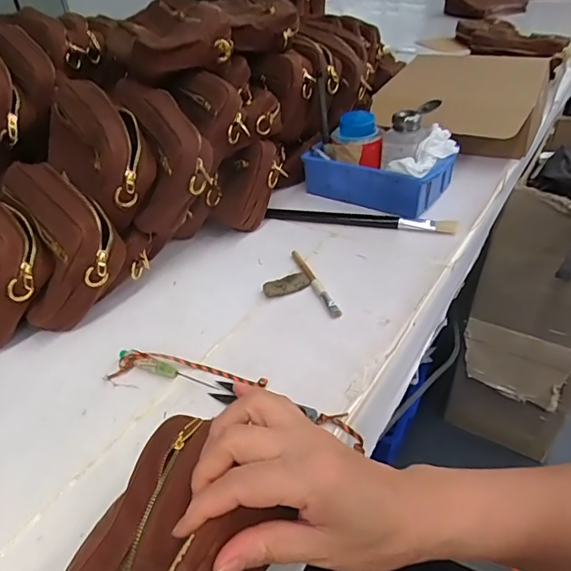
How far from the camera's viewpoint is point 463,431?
1.218 metres

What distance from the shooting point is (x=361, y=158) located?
71.9 cm

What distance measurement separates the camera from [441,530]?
0.257 meters

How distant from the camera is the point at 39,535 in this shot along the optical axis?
1.117ft

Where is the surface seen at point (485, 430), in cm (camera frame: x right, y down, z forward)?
(50.0, 36.3, 119.0)

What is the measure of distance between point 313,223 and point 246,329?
229 mm

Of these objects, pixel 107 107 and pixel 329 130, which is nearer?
pixel 107 107

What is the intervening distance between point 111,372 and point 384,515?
30.5 centimetres

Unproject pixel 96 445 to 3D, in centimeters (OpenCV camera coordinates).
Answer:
(-15.9, 13.5, 40.1)

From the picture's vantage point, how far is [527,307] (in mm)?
961

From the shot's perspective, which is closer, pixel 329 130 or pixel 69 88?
pixel 69 88

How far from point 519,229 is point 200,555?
809 mm

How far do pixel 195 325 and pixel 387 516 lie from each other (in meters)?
0.310

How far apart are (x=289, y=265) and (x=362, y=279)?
0.295 feet

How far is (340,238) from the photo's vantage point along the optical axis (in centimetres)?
63.1

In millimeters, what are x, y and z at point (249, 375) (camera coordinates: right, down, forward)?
(-34, 84, 445)

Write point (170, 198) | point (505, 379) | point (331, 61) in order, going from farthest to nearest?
point (505, 379) → point (331, 61) → point (170, 198)

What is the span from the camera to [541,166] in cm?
107.1

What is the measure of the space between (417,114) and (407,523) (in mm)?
574

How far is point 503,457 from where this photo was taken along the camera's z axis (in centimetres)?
118.4

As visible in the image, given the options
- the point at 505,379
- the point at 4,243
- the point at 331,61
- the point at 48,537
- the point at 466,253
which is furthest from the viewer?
the point at 505,379

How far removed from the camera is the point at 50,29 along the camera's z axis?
633 mm

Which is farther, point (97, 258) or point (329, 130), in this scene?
point (329, 130)
